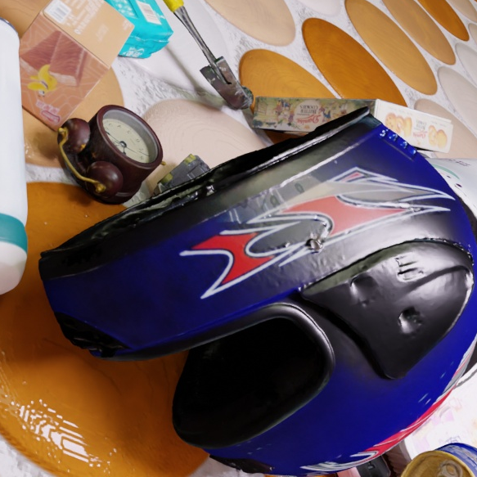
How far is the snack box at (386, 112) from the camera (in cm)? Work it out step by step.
Edges: (252, 106), (452, 131)
Actual span ≈ 25.5 cm
Span in pixels = √((452 − 252)² + (131 − 106)²) = 202 px
Focal length ≈ 750 px
Depth = focal length × actual span ÷ span in pixels = 750 × 25.5 ÷ 202 = 94.7 cm
